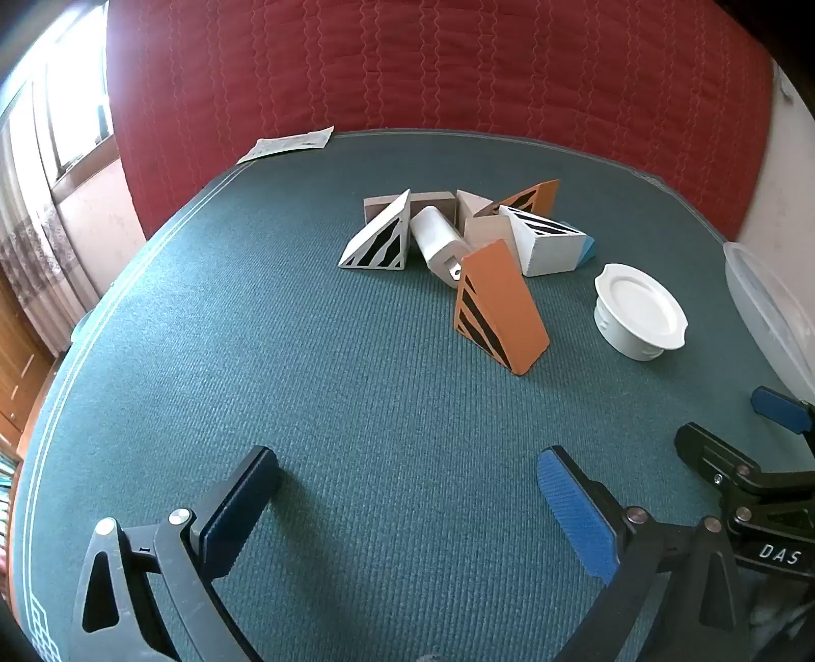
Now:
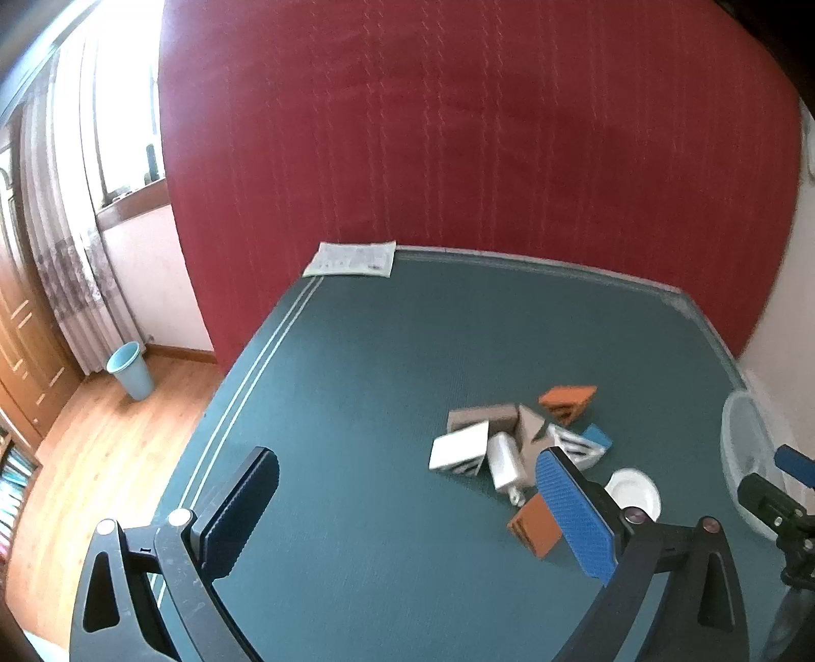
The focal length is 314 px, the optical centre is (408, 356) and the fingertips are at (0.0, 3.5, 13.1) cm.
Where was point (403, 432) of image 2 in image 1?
[313, 240]
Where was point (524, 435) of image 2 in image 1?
[466, 213]
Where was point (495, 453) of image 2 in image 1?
[424, 224]
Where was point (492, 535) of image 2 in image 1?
[429, 340]
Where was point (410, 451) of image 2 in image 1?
[318, 255]
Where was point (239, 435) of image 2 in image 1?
[137, 289]
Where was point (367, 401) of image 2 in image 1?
[277, 225]
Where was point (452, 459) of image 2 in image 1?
[363, 240]
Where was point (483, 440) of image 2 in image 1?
[401, 204]
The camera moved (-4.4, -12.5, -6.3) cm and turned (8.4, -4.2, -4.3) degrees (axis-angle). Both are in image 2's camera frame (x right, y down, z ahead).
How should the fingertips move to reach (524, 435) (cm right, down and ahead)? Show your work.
Match in image 1: (466, 213)
Lens distortion: too large to triangulate
Estimated depth ~ 24.6 cm
Right of the camera ~ 9.8 cm
Down from the camera ~ 6.6 cm
Offset = (right, down, depth) - fingertips = (9.8, 6.6, 24.6) - (0.0, 3.5, 13.1) = (9.8, 3.1, 11.5) cm
Would the fingertips close on that exact spot? no
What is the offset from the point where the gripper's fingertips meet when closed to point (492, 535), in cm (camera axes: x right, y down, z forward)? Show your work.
Match in image 1: (429, 340)
Lens distortion: too large to triangulate
Estimated depth ~ 21.0 cm
Right of the camera ~ 6.6 cm
Down from the camera ~ 13.9 cm
Offset = (right, down, depth) - fingertips = (6.6, 13.9, 21.0) - (0.0, 3.5, 13.1) = (6.6, 10.4, 7.9) cm
Would the fingertips close on that exact spot? no
